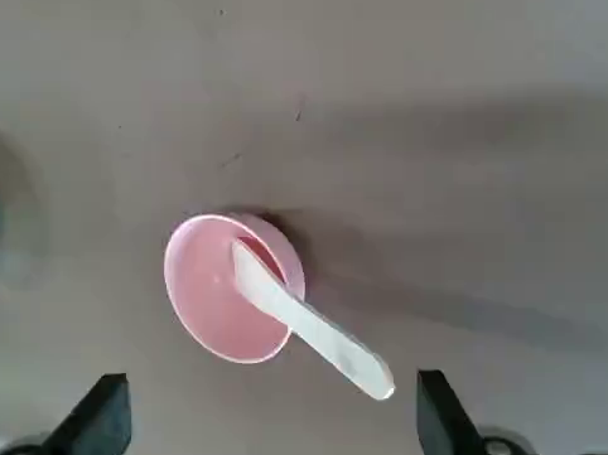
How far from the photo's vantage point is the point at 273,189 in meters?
0.390

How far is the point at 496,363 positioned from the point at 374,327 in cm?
9.0

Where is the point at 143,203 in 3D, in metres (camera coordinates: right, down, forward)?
(-0.154, -0.023, 0.468)

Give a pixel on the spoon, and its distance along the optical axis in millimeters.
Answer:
(315, 328), 310 millimeters

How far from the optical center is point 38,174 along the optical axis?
21.21 inches

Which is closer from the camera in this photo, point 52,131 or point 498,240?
point 498,240

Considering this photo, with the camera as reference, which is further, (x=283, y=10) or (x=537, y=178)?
(x=283, y=10)

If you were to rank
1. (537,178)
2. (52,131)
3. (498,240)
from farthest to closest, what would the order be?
1. (52,131)
2. (498,240)
3. (537,178)

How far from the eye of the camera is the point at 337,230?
37.2cm

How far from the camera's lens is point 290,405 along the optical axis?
1.478 feet

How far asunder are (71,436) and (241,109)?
307 millimetres

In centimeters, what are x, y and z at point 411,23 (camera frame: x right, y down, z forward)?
(6.8, -12.9, 30.1)

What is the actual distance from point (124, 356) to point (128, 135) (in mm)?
257

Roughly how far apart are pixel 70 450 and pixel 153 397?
0.480 meters

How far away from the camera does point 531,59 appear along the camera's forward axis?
0.276 metres

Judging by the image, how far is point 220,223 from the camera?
0.377 metres

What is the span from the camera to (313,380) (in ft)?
1.404

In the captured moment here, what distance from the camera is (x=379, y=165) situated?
340 mm
